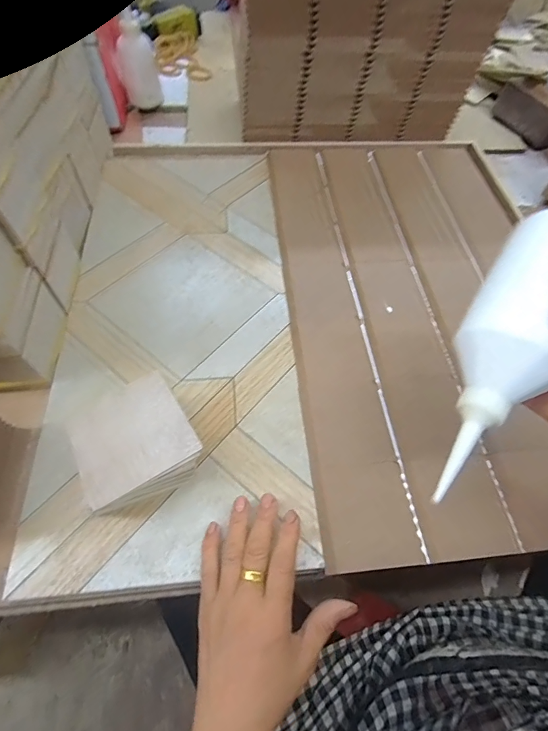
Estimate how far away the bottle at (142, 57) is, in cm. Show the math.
Edge pixels: (129, 15), (148, 111)
Physical size ≈ 16.6 cm
Size in the image = sqrt((148 - 129)^2 + (111 - 15)^2) = 98 px
Focal length ≈ 370 px
Depth = focal length * physical size / size in the image = 370 * 16.6 / 98 = 62.7 cm
